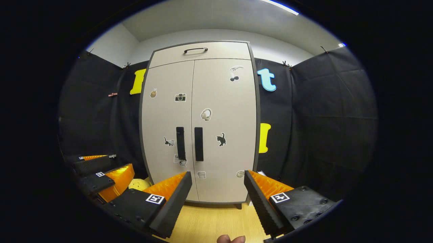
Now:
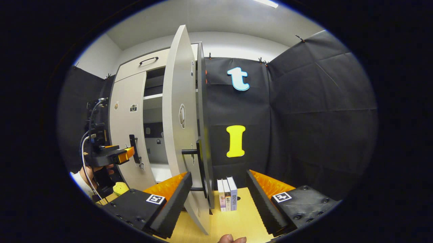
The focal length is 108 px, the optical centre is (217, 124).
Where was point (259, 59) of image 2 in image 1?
[284, 62]
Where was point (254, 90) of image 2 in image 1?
[279, 91]
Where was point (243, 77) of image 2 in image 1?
[270, 78]
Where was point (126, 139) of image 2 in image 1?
[166, 131]
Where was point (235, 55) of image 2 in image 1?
[259, 56]
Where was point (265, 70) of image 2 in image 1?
[289, 73]
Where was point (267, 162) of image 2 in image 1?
[285, 159]
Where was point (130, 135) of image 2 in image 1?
[178, 127]
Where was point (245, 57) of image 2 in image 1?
[270, 59]
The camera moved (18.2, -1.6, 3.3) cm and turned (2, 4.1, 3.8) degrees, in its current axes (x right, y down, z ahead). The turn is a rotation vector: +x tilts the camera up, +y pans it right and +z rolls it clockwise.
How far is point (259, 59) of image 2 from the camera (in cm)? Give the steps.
Match in image 1: (284, 62)
Lens distortion: too large to triangulate
Estimated depth ~ 89.7 cm
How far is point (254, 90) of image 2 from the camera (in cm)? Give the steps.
Match in image 1: (279, 91)
Lens distortion: too large to triangulate
Estimated depth ~ 88.1 cm
